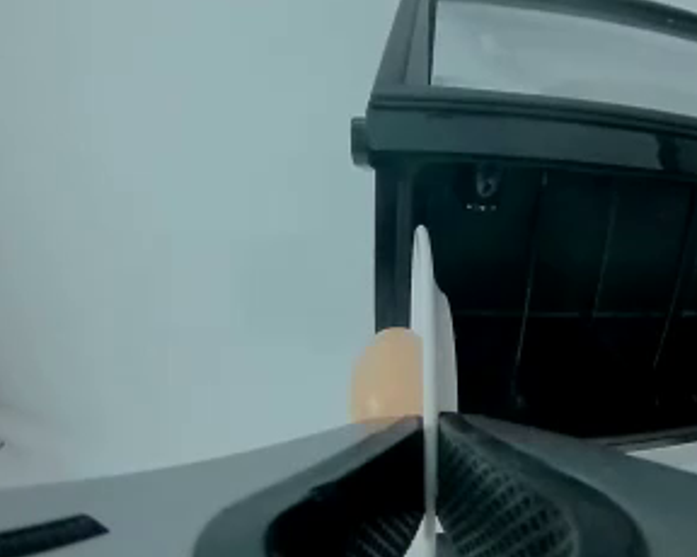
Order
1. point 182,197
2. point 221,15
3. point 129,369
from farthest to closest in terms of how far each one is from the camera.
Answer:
point 129,369 > point 182,197 > point 221,15

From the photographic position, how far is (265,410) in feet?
3.082

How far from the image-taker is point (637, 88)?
0.460 m

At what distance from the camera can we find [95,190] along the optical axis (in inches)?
30.32

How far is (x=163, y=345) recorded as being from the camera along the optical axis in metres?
0.907

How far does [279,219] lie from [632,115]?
2.072 feet

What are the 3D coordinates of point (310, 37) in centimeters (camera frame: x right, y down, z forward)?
(-8.4, -42.7, 58.2)

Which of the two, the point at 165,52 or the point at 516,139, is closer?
the point at 516,139

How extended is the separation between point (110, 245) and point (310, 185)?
517mm

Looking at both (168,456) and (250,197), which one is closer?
(250,197)

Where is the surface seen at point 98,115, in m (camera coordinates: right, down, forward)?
(-0.559, -0.329, 0.700)

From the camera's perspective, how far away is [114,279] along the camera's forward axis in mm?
855

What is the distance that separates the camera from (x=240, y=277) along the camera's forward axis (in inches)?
31.39

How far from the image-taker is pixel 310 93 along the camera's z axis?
62.4 cm

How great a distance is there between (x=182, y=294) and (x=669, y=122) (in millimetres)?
911

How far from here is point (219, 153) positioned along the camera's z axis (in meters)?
0.697

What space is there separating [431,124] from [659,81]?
1.873 feet
